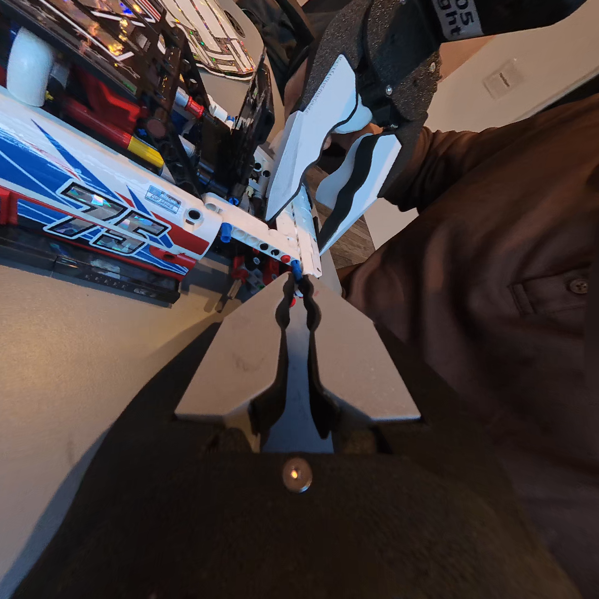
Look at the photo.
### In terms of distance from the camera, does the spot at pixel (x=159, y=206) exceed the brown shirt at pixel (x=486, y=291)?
Nope

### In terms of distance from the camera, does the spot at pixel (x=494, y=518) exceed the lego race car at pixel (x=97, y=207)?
Nope

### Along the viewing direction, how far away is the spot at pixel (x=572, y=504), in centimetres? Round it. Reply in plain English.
In this image, the depth of the spot at pixel (x=572, y=504) is roughly 16 cm.

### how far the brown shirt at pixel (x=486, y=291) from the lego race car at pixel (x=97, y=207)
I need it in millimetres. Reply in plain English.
The estimated distance from the lego race car at pixel (x=97, y=207) to the brown shirt at pixel (x=486, y=291) is 273 mm.

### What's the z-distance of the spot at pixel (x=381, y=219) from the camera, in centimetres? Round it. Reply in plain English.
The distance between the lens and the spot at pixel (x=381, y=219) is 269 cm.

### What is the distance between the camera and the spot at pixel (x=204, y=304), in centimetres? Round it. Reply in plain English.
The spot at pixel (x=204, y=304) lies at roughly 15 cm from the camera.

